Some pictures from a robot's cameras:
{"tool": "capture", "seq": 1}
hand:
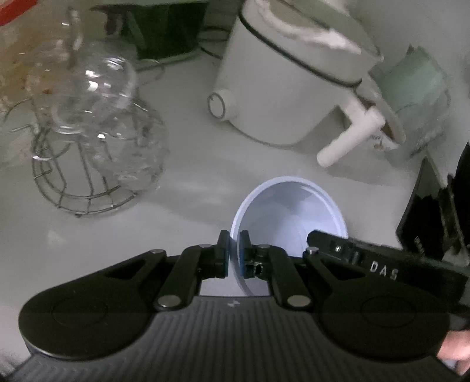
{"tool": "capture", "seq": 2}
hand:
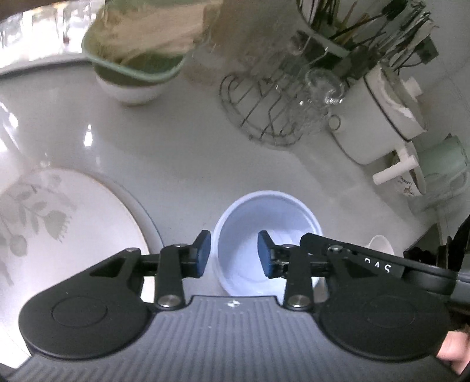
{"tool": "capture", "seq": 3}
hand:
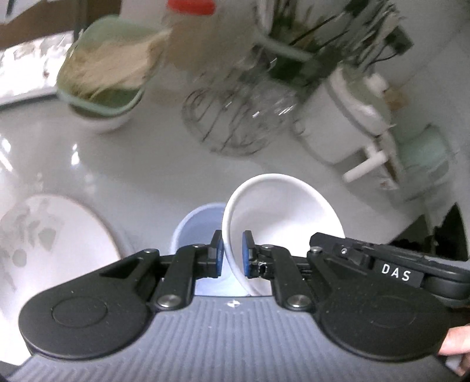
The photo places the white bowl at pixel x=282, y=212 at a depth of 8.1 inches.
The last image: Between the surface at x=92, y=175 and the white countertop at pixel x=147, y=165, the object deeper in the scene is the white countertop at pixel x=147, y=165.
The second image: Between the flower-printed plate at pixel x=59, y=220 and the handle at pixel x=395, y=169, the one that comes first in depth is the flower-printed plate.
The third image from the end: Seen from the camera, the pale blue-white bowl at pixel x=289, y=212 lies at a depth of 8.3 inches.
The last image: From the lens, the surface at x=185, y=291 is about 2.6 inches away.
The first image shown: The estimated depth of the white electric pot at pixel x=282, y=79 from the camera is 7.9 inches.
